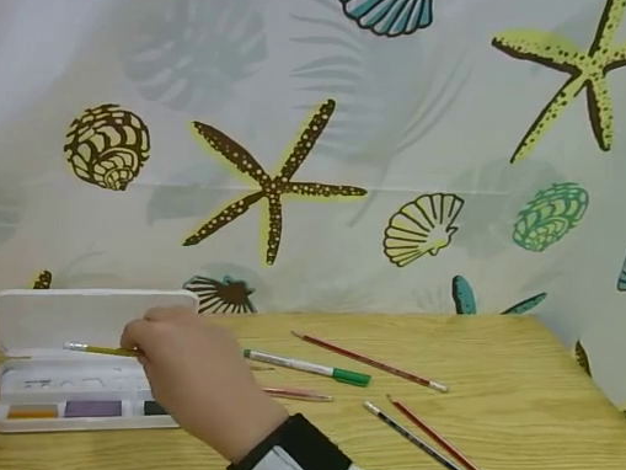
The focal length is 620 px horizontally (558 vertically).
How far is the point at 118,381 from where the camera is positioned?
602 millimetres

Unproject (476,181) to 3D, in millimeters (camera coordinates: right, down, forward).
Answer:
(172, -63, 713)

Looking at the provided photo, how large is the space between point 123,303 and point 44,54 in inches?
10.31

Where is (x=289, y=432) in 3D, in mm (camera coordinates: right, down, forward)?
(-15, 145, 404)

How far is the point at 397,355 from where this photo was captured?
732mm

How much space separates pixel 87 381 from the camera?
59.3 cm

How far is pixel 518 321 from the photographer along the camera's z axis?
2.767 feet

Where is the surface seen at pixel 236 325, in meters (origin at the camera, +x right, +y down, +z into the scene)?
(-0.091, 0.119, 0.727)

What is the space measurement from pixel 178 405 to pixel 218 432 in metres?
0.04

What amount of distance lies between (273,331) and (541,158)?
0.36m

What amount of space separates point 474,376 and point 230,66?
0.46m

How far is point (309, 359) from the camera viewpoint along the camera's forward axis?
69.0 cm

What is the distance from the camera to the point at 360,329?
30.00 inches

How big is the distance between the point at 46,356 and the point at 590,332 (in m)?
0.61

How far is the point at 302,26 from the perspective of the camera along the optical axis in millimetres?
559

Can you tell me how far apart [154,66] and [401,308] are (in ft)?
1.48

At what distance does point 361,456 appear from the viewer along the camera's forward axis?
0.59m

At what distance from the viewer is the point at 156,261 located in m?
0.67
